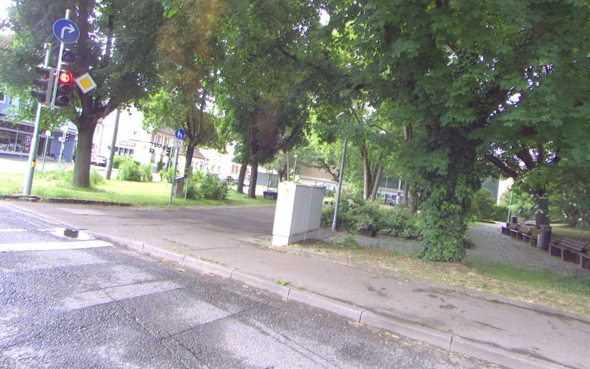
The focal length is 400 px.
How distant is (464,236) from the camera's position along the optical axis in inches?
332

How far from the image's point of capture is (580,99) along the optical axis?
624 cm

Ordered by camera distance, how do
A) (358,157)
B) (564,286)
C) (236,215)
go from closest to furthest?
(564,286), (236,215), (358,157)

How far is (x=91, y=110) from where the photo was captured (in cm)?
1588

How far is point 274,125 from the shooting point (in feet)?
85.6

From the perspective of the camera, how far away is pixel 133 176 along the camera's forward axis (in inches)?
1199

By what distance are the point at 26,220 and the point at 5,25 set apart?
1040cm

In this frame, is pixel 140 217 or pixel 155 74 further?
pixel 155 74

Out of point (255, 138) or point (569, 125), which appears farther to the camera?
point (255, 138)

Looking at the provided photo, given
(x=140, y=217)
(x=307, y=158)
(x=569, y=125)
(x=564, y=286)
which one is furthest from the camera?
(x=307, y=158)

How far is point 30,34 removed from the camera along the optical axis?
13.8 metres

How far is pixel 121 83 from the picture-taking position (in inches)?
557

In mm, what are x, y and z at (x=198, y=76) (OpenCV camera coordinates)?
(-3130, -3355, 12942)

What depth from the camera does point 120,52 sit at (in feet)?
39.1

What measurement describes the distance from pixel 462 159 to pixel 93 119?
45.2 feet

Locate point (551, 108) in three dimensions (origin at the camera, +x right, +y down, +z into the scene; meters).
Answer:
(3.83, -1.09, 5.71)

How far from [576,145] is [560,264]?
28.8 feet

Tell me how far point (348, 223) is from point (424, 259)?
624cm

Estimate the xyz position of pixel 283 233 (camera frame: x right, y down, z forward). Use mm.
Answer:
(-233, 1001, 8405)

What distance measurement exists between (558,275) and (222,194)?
16.9 m

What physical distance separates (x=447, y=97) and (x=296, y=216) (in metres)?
3.93

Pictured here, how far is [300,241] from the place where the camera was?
29.7ft

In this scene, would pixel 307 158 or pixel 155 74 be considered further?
pixel 307 158
